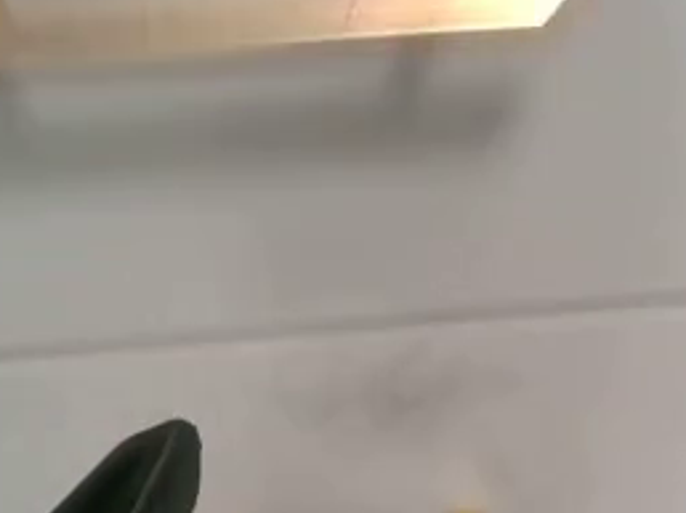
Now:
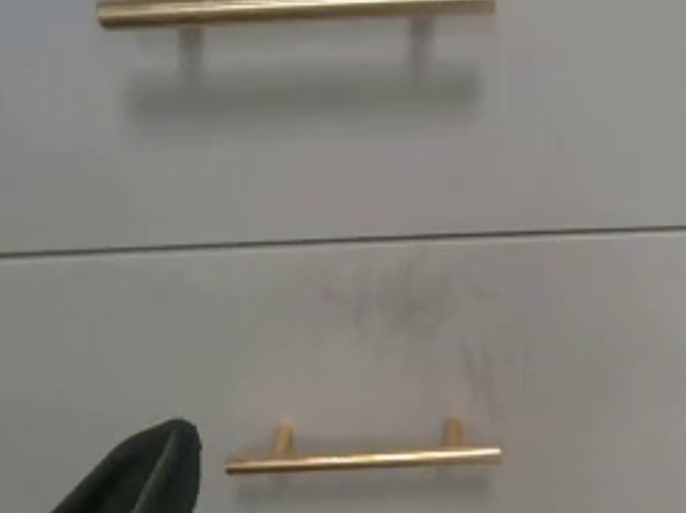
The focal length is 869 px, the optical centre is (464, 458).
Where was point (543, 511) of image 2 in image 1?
out of view
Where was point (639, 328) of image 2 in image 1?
out of view
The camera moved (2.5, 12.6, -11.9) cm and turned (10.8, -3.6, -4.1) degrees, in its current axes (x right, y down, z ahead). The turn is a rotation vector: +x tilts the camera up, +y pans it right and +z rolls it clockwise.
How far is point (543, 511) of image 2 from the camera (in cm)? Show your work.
Same point in image 1: out of view, so can't triangulate
Depth by eye ~ 58.9 cm
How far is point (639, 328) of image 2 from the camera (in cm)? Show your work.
Same point in image 1: out of view, so can't triangulate
Depth by eye ~ 48.4 cm
